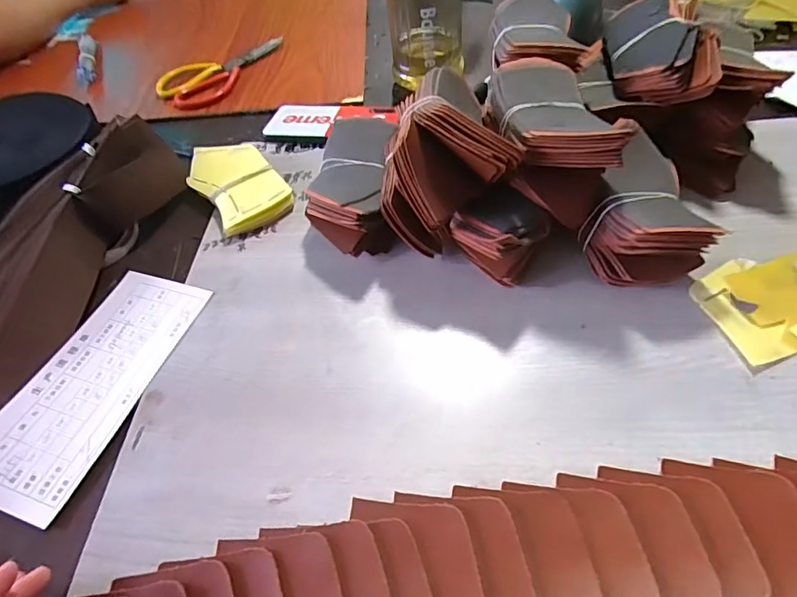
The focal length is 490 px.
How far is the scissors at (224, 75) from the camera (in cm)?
69.4
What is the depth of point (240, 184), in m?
0.513
